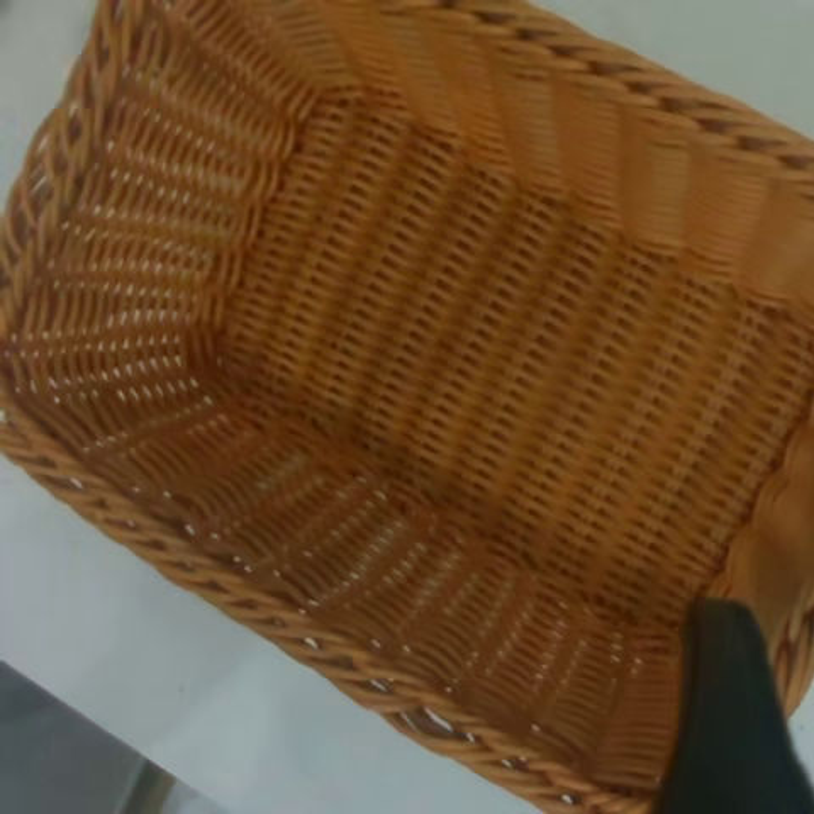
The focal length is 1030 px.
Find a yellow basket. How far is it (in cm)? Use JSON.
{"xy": [509, 375], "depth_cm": 38.1}
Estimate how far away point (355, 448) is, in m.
0.40
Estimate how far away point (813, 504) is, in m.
0.32
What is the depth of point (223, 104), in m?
0.37
